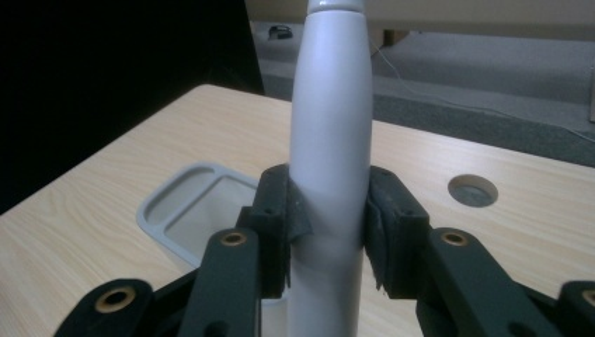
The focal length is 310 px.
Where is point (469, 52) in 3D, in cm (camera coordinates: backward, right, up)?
(-201.1, 115.2, 77.6)

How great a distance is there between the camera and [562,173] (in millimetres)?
339

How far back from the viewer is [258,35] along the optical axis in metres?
2.782

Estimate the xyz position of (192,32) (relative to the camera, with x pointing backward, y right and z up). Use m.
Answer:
(-1.198, -0.408, 0.539)

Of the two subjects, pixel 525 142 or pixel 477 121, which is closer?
pixel 525 142

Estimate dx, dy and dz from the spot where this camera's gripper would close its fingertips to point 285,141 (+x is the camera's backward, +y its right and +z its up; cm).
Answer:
(-35.0, -2.5, 5.1)

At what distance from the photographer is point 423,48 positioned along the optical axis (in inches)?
84.94

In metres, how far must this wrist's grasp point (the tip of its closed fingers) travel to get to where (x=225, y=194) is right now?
0.171

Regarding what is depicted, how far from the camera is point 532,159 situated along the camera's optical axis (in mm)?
360

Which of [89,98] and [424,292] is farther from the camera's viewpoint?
[89,98]

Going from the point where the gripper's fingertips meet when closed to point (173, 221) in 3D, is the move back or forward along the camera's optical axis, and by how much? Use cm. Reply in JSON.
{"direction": "forward", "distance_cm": 11.2}

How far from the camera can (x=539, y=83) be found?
1.649 metres

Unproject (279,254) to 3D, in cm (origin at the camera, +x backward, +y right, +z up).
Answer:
(-7.4, -0.4, -2.1)

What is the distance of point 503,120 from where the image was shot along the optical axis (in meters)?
1.490

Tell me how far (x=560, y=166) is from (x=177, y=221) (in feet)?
1.349

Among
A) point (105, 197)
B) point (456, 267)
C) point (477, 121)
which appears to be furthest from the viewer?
point (477, 121)

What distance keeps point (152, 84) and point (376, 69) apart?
1.469m

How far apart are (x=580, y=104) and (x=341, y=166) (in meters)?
1.975

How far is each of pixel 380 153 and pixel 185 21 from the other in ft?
3.498

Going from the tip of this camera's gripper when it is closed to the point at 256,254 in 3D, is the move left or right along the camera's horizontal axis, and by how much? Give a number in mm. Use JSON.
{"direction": "left", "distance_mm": 18}

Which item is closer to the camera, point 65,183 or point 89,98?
point 65,183

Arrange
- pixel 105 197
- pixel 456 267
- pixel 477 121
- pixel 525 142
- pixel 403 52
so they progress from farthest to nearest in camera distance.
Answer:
pixel 403 52
pixel 477 121
pixel 525 142
pixel 105 197
pixel 456 267

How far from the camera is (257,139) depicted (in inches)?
18.71

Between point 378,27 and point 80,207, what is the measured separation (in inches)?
64.31

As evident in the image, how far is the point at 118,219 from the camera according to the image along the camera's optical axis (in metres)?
0.392

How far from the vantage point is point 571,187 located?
323mm
